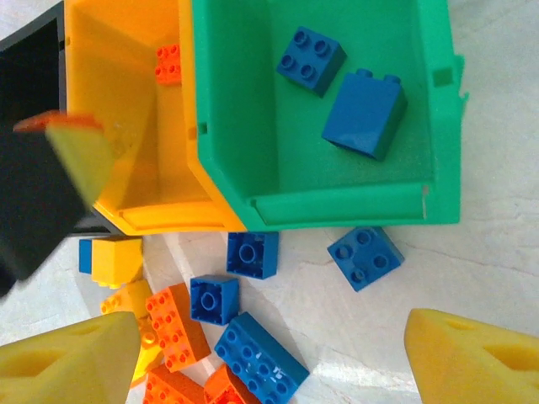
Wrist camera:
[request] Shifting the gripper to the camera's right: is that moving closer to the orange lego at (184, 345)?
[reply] no
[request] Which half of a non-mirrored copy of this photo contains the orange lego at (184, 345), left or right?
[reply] left
